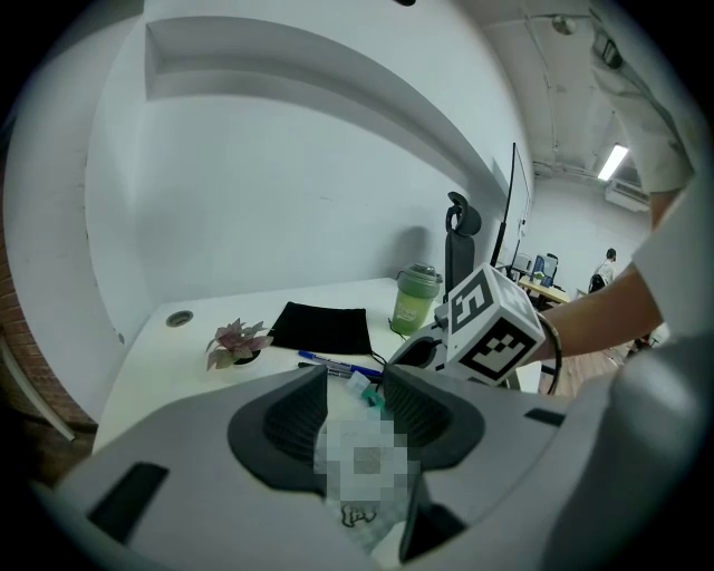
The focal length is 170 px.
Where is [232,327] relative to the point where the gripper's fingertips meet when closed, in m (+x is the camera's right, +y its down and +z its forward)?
(-0.175, 0.006, 0.086)

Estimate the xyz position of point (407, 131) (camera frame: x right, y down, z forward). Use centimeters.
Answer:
(23.0, -67.8, 57.4)

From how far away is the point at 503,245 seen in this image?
92.3 centimetres

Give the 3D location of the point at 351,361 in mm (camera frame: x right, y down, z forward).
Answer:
(-6, 133, 271)

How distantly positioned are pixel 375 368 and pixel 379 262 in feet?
1.812

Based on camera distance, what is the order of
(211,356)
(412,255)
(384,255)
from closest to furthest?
(211,356), (384,255), (412,255)

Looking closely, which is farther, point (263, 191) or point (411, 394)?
point (263, 191)

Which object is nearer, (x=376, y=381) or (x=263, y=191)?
(x=376, y=381)

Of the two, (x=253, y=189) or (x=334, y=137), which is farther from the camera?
(x=334, y=137)

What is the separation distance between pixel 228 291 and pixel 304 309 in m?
0.272

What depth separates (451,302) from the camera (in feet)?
0.556

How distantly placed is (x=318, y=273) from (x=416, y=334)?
0.445 meters

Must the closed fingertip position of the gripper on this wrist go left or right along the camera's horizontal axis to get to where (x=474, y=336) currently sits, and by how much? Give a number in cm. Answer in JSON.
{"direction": "right", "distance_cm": 8.1}

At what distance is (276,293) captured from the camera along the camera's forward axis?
461 mm

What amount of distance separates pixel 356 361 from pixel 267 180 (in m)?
0.516

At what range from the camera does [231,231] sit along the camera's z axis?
0.399 metres

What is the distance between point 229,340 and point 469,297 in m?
0.271

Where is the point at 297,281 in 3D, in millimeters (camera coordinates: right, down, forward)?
(-202, -8, 564)

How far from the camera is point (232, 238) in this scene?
1.334 feet

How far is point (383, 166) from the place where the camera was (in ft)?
1.920

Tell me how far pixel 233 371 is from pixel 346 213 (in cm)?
56.3

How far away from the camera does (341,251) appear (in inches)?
24.62

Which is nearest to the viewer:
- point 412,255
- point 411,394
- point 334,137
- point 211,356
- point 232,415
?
point 232,415

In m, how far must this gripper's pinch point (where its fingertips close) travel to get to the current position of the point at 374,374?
0.159

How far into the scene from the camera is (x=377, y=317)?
416 mm

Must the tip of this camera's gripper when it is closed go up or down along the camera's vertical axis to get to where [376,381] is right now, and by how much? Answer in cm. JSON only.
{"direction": "down", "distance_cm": 9.5}

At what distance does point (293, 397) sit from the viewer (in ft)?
0.214
